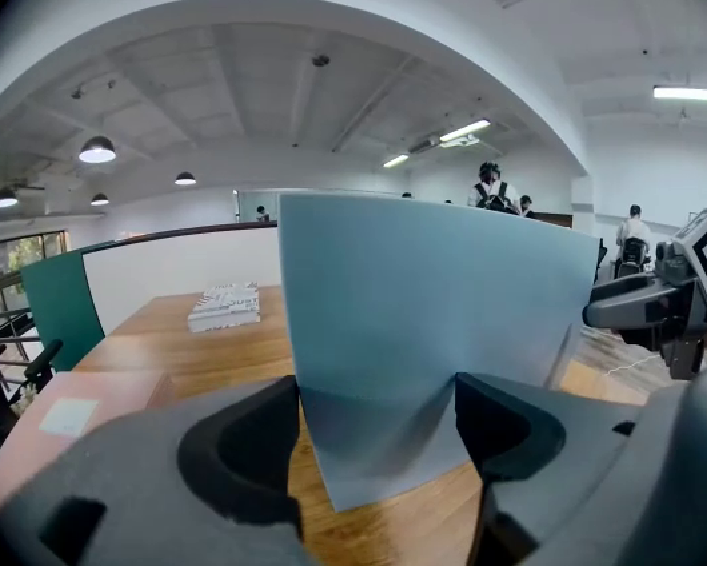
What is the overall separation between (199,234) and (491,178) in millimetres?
1867

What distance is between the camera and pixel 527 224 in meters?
0.074

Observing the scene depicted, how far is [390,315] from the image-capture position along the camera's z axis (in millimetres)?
69

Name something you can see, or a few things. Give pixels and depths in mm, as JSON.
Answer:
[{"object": "booklet", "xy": [224, 306], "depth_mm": 469}, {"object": "binder", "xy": [418, 313], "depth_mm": 71}]

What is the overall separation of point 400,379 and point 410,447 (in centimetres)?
5.4

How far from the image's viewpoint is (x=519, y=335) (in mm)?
88

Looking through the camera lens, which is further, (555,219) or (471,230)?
(555,219)

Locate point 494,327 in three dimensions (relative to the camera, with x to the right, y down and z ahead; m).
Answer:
(0.067, 0.022, 0.082)

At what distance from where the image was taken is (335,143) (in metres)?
4.987

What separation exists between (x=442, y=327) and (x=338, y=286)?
4.5cm

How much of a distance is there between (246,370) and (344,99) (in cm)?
455.5

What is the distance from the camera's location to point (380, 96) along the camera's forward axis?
9.218ft

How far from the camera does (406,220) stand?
0.062 metres

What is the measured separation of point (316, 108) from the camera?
3366 mm

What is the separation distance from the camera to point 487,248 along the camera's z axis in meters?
0.072

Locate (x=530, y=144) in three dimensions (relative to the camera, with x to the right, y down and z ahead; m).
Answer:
(3.653, -2.948, 2.753)
